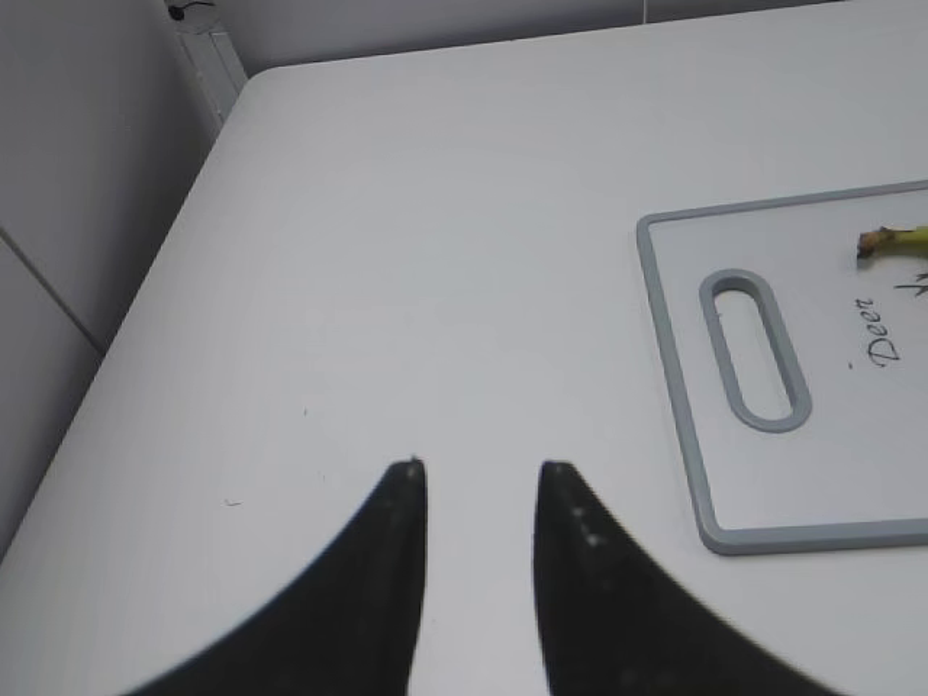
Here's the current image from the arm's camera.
(1) Would the gripper have to move left or right to meet the banana @ (885, 238)?
Solution: Right.
(2) How far ahead along the tool axis is the banana @ (885, 238) from the TCP?
Solution: About 302 mm, forward only.
